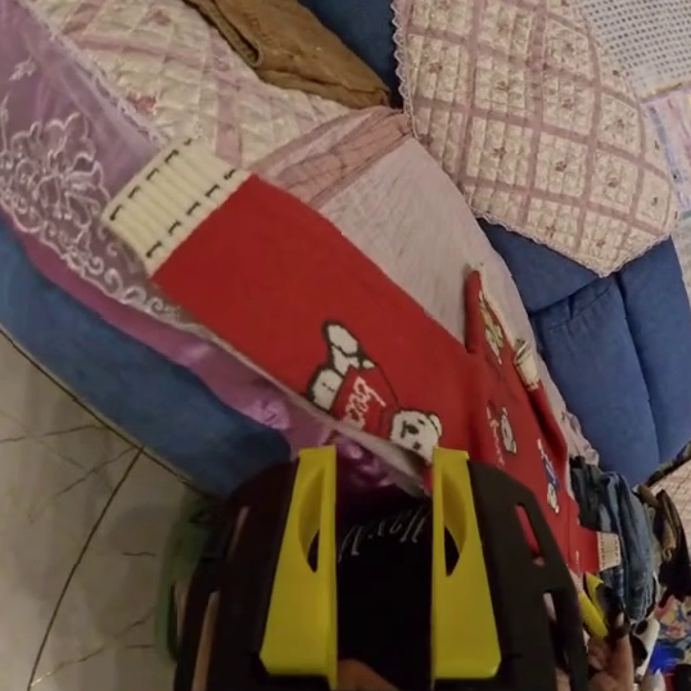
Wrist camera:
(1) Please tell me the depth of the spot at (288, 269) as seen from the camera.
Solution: 317 mm
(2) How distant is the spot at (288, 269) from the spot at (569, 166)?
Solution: 990 mm
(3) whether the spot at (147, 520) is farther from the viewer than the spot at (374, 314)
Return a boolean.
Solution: True
